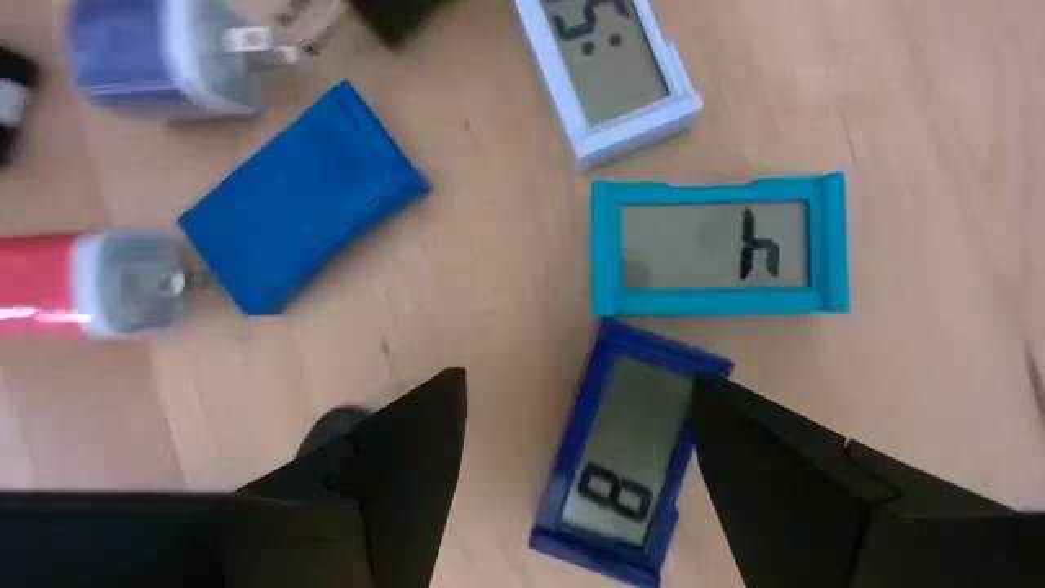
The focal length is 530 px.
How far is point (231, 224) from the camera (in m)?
0.15
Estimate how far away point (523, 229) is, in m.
0.15
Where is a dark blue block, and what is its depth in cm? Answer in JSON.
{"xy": [329, 180], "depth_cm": 14.4}
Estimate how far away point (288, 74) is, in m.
0.16
